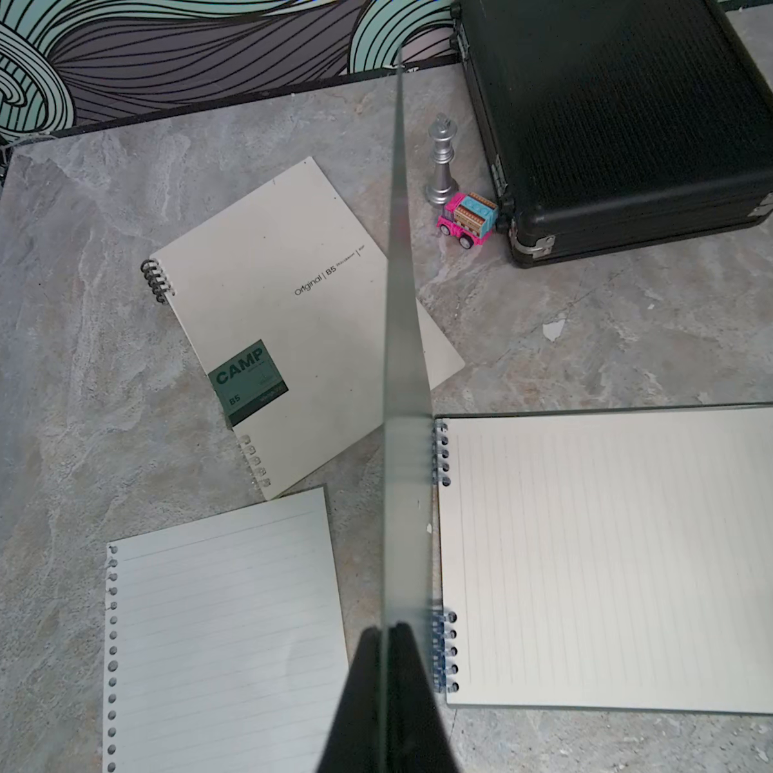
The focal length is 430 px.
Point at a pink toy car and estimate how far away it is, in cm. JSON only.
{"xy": [469, 218], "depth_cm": 36.4}
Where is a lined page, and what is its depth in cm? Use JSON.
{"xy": [224, 667], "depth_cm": 30.3}
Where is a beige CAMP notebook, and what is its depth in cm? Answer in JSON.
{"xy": [276, 275], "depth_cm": 40.1}
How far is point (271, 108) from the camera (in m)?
0.481
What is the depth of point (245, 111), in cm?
48.5
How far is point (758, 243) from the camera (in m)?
0.358
